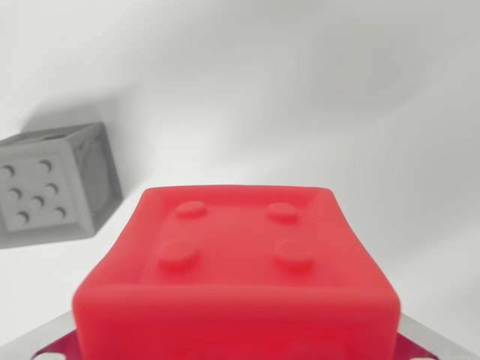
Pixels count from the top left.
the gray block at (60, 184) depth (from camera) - 20 centimetres
